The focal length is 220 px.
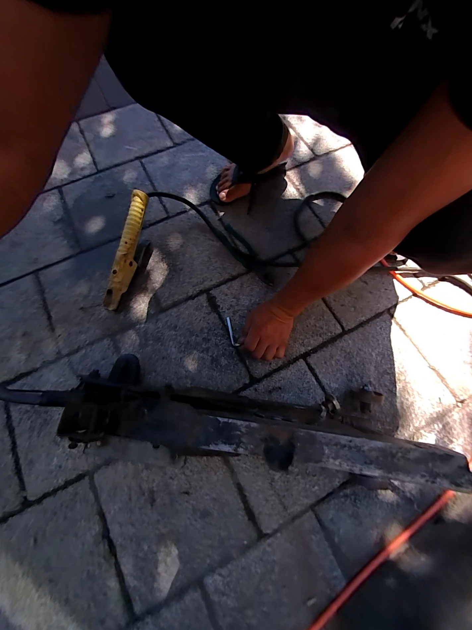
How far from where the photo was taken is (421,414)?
47.6 centimetres

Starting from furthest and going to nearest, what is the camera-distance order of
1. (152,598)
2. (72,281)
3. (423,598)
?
(72,281) > (152,598) > (423,598)

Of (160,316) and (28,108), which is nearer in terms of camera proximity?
(28,108)

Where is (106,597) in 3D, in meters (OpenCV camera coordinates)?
(-0.225, 0.492, 0.387)

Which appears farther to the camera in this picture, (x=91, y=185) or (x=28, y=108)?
(x=91, y=185)

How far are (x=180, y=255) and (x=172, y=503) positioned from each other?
1.809 feet

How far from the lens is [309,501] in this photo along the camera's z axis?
0.431 metres

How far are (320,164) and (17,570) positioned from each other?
116.3cm

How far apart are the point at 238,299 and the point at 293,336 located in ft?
0.532

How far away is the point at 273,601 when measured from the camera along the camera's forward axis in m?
0.386

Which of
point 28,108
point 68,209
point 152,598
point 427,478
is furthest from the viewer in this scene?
point 68,209

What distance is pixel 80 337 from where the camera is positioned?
524 mm

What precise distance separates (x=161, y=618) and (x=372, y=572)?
0.373m

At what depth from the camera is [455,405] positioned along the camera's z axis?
48.1 cm

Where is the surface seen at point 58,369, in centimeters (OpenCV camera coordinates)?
(-40.2, 12.4, 50.5)

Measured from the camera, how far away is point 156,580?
0.397 meters

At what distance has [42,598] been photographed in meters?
0.388

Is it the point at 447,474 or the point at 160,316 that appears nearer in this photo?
the point at 447,474

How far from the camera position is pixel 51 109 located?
24.4cm

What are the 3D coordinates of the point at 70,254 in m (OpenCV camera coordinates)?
(-0.444, -0.162, 0.595)

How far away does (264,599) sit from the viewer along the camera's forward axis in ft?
1.267

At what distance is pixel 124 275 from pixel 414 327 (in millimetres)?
701

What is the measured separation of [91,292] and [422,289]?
83.7cm
